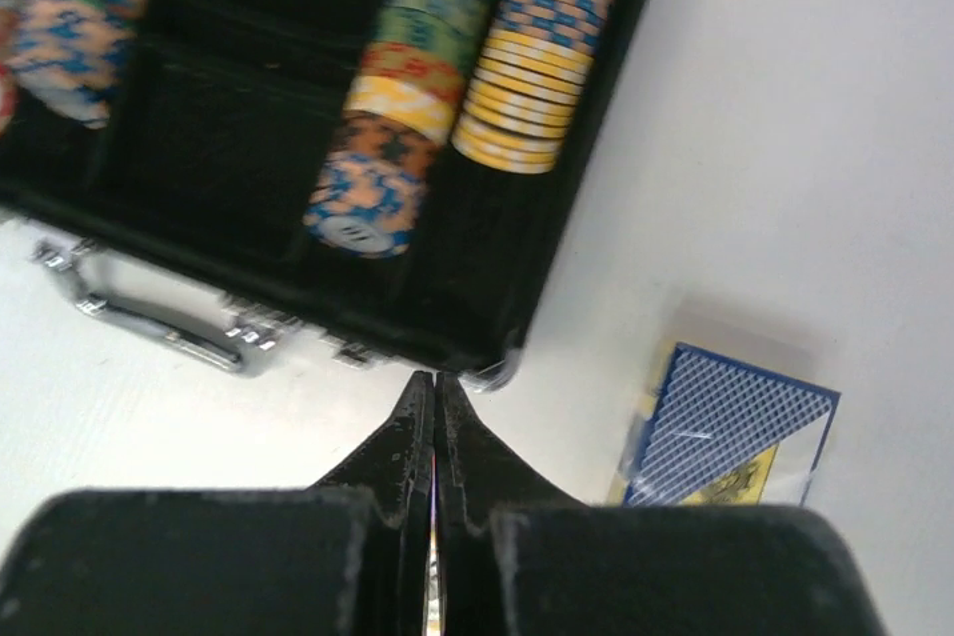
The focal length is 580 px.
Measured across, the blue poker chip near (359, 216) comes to 1.5 in.
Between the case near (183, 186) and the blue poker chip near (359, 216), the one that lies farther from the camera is the case.
